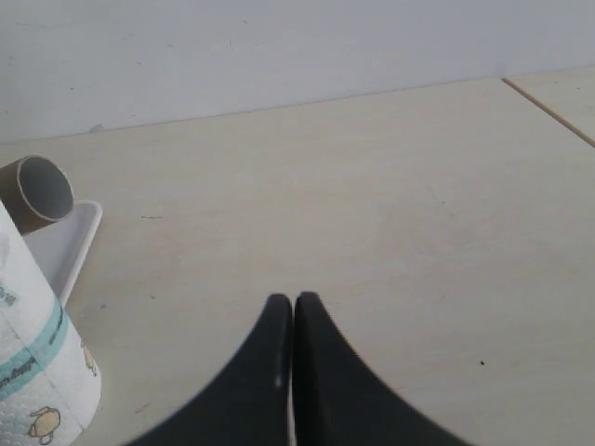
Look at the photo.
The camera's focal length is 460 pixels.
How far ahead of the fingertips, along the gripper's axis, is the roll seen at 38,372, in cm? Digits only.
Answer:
10.7
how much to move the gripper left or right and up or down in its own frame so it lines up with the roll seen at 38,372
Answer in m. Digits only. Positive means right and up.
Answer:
[-0.141, -0.104]
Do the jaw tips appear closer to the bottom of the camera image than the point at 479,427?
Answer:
no
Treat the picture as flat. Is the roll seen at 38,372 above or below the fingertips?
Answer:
below
